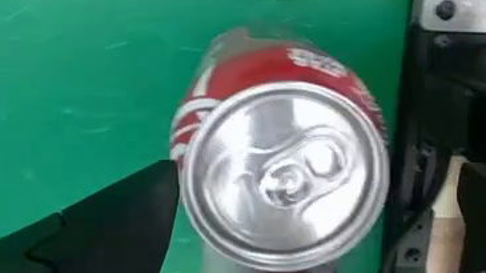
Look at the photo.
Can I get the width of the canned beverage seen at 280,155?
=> 6.2 cm
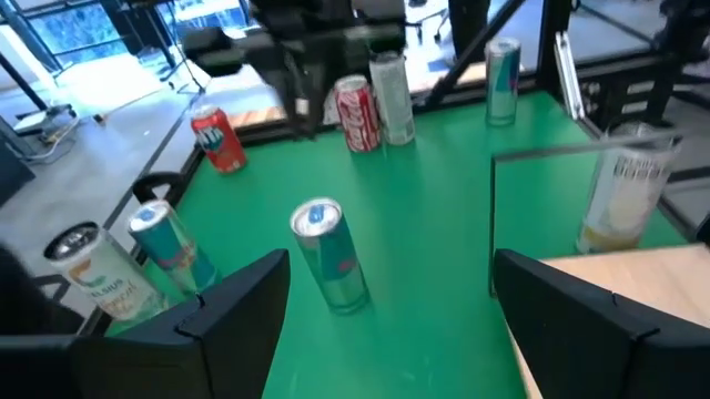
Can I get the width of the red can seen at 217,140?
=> 6.5 cm
